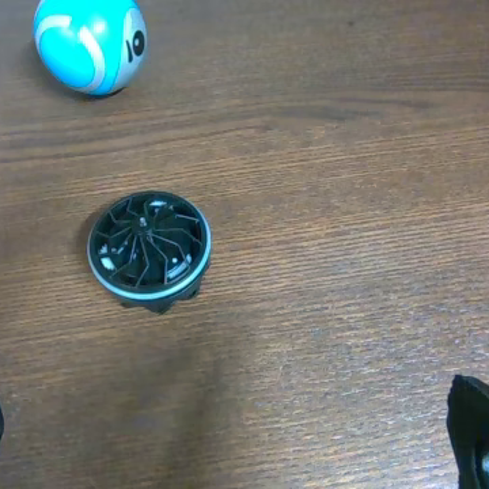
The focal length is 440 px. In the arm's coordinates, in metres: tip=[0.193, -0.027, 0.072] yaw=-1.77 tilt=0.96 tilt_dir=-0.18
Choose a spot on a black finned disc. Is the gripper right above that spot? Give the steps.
Black finned disc: at (148, 251)
Where the gripper would land: (216, 446)
Offset right in the picture ≈ -0.028 m
Offset up in the picture ≈ 0.072 m
Picture right, in the arm's axes = (cos(yaw), sin(yaw)) = (cos(-1.77), sin(-1.77)) = (-0.198, -0.980)
Picture up, in the arm's axes = (-sin(yaw), cos(yaw)) = (0.980, -0.198)
Move = offset right * picture right + offset up * picture up = -0.028 * (-0.198, -0.980) + 0.072 * (0.980, -0.198) = (0.076, 0.013) m
Goal = tip + move = (0.193, -0.027) + (0.076, 0.013) = (0.269, -0.014) m
Distance to move = sqrt(0.076^2 + 0.013^2) = 0.077 m
Lined up (within 0.02 m)? 0.077 >= 0.02, so no
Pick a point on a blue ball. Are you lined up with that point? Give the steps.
Blue ball: at (87, 31)
Where the gripper would land: (216, 446)
Offset right in the picture ≈ -0.064 m
Offset up in the picture ≈ 0.183 m
Picture right, in the arm's axes = (cos(yaw), sin(yaw)) = (cos(-1.77), sin(-1.77)) = (-0.198, -0.980)
Picture up, in the arm's axes = (-sin(yaw), cos(yaw)) = (0.980, -0.198)
Move = offset right * picture right + offset up * picture up = -0.064 * (-0.198, -0.980) + 0.183 * (0.980, -0.198) = (0.192, 0.026) m
Goal = tip + move = (0.193, -0.027) + (0.192, 0.026) = (0.385, -0.001) m
Distance to move = sqrt(0.192^2 + 0.026^2) = 0.194 m
Lined up (within 0.02 m)? 0.194 >= 0.02, so no
